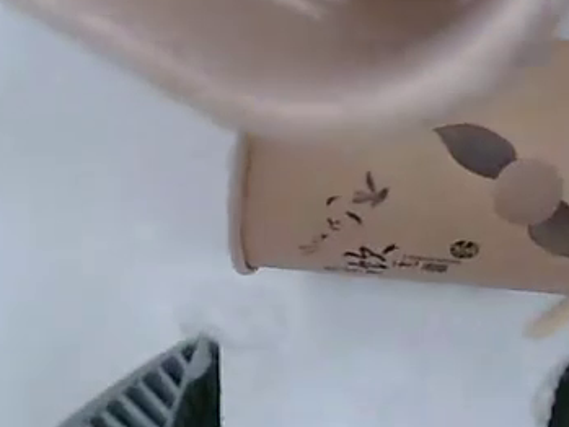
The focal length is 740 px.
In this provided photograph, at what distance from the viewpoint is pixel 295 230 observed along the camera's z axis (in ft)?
0.533

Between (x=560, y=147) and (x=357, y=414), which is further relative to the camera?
(x=357, y=414)

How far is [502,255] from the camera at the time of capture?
15.9 centimetres

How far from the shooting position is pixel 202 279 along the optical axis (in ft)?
0.839

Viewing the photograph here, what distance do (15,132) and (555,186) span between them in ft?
0.575

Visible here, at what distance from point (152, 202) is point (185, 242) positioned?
0.017 m

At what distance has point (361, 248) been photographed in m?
0.163

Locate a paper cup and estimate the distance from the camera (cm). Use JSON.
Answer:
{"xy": [460, 199], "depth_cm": 15.3}

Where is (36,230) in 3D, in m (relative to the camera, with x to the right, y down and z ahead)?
(-0.088, 0.006, 0.259)

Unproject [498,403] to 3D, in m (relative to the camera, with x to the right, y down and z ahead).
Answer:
(0.071, 0.063, 0.250)

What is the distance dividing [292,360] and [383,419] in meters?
0.038

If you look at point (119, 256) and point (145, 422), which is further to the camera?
point (119, 256)

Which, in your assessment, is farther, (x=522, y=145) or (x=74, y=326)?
(x=74, y=326)

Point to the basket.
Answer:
(313,46)

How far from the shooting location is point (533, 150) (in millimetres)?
147

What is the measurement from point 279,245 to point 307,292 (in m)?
0.087

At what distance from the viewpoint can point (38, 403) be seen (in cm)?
28.6

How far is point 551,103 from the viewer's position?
147 millimetres

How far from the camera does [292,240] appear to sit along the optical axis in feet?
0.540
